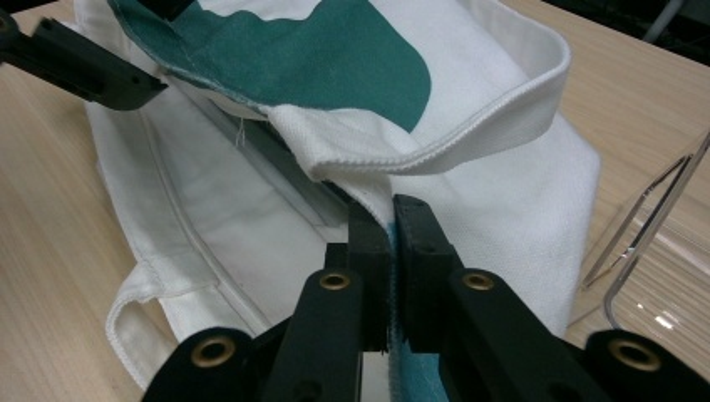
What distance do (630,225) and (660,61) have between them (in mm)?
220

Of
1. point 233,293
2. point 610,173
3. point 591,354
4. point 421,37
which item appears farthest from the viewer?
point 610,173

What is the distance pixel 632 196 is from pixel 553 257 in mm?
154

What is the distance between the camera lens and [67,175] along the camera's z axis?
228mm

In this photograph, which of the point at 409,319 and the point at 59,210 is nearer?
the point at 409,319

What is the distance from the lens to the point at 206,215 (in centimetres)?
19.2

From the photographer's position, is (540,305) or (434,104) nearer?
(540,305)

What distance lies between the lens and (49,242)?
0.199m

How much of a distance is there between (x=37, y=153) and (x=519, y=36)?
0.305 m

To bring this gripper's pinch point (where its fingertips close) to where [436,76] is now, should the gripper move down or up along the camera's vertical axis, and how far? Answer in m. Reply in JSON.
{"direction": "up", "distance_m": 0.071}

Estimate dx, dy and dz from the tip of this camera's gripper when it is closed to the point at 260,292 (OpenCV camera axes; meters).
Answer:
(-0.052, 0.036, 0.055)

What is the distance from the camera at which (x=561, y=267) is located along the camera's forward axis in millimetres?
133

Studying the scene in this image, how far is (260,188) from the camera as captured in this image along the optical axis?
0.205m

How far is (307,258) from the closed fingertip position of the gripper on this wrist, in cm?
7.3

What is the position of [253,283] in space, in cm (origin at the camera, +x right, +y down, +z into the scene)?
(-4.7, 3.9, 16.9)

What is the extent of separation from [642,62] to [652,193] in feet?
0.573

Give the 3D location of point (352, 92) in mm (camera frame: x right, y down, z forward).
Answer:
(-1, -53, 179)

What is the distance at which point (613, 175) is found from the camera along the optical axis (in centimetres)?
25.0

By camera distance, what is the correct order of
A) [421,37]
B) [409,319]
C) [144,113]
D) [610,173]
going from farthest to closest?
[610,173] > [144,113] > [421,37] > [409,319]

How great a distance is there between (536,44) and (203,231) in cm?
19.6

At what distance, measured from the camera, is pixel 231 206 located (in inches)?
7.74

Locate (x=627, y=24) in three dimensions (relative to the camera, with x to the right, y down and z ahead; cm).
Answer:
(120.6, -78.0, 159.7)

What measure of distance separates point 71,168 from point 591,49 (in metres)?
0.443

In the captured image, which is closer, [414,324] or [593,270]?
[414,324]

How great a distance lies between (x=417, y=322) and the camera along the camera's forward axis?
7.6 centimetres

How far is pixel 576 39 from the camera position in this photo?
0.357 metres

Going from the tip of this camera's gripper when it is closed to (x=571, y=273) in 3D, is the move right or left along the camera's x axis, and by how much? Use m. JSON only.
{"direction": "right", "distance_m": 0.072}
